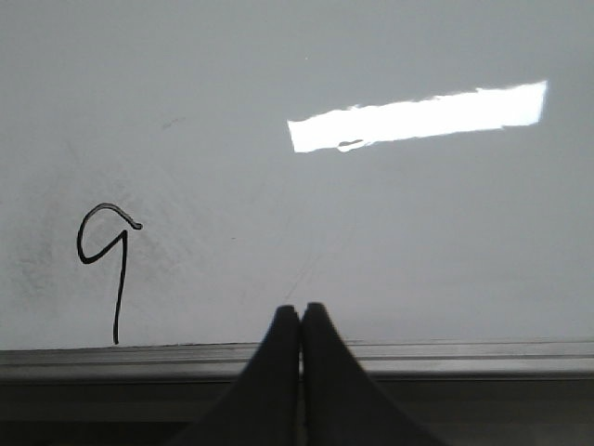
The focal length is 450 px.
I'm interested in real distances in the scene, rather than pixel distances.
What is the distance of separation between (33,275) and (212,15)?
23.8 centimetres

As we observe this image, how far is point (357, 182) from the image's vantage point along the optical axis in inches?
11.78

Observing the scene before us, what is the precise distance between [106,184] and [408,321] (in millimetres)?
238

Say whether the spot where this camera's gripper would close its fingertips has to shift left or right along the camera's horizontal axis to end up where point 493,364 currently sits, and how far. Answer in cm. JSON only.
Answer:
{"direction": "right", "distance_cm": 10.4}

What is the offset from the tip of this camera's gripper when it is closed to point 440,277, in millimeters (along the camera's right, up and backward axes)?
(83, -6, -155)

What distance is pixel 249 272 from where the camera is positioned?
29.9 cm

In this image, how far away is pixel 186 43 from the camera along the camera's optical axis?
0.36 metres

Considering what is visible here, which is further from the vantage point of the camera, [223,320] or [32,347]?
[32,347]

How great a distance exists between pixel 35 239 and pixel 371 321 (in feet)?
0.83

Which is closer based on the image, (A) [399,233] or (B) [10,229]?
(A) [399,233]

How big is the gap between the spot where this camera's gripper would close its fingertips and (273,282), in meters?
0.18

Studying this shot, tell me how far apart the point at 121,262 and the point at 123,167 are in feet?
0.24

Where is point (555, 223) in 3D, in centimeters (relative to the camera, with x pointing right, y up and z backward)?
(14.7, -0.6, -26.5)

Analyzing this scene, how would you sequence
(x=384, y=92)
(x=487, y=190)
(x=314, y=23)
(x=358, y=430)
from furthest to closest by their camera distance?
(x=314, y=23), (x=384, y=92), (x=487, y=190), (x=358, y=430)

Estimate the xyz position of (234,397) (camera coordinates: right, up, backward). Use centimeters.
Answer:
(-1.1, -3.0, -7.5)

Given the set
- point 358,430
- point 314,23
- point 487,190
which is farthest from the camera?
point 314,23

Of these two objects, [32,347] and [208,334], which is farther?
[32,347]

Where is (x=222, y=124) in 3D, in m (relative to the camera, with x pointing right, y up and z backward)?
(-0.058, 0.065, -0.334)

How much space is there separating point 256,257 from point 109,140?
15.5 centimetres

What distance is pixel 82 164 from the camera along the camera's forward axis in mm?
352

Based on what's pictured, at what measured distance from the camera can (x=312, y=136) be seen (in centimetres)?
31.5

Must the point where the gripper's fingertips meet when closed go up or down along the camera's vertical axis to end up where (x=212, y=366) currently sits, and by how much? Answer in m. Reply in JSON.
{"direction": "down", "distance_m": 0.062}

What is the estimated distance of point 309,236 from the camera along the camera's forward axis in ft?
0.97

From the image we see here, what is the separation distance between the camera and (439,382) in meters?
0.26

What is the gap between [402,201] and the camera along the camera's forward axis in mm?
289

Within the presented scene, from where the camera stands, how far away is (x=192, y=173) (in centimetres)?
32.9

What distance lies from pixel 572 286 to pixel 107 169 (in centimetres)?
31.9
